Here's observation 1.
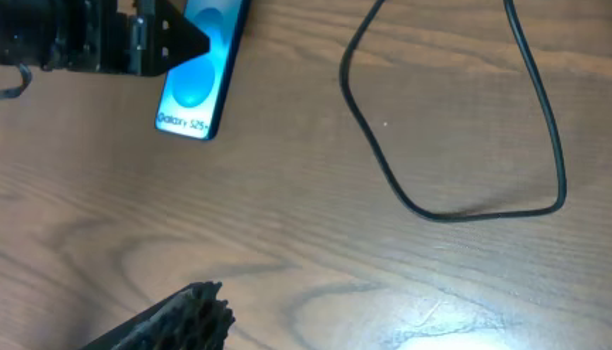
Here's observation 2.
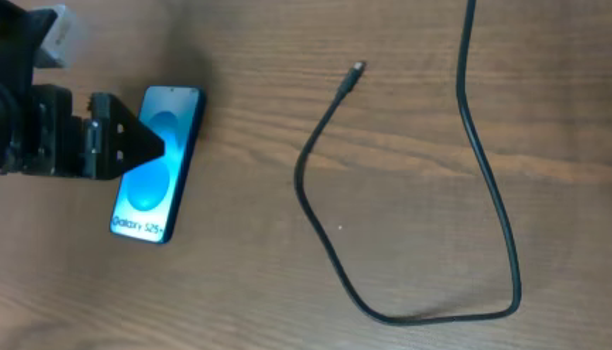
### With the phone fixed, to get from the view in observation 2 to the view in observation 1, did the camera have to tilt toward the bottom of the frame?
Yes

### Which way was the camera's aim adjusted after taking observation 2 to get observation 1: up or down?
Down

